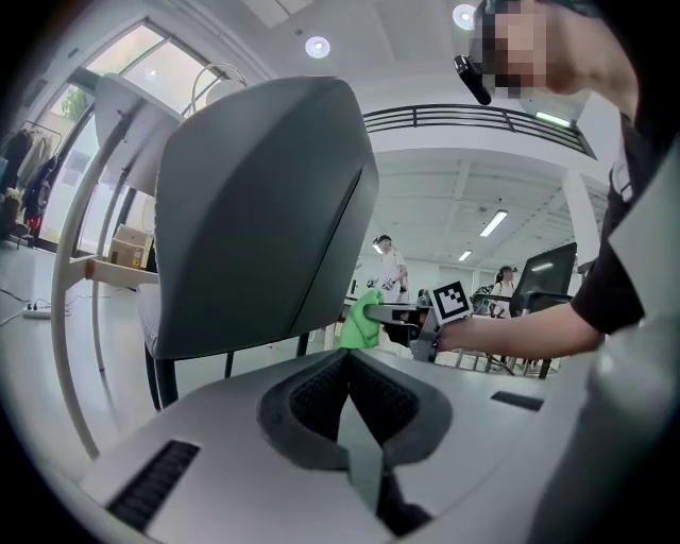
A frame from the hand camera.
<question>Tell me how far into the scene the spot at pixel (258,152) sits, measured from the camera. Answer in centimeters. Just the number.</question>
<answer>11.5</answer>
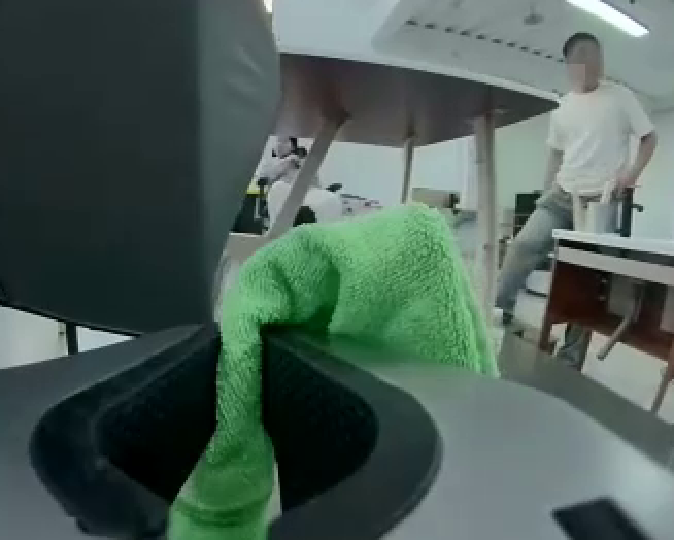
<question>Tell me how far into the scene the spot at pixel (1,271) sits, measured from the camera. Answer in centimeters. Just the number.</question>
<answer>16.9</answer>
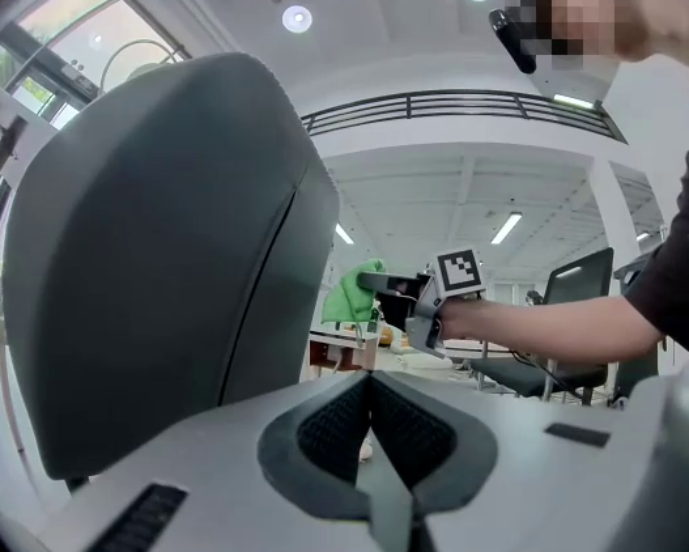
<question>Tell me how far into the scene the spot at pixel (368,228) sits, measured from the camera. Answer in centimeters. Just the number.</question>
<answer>442.3</answer>
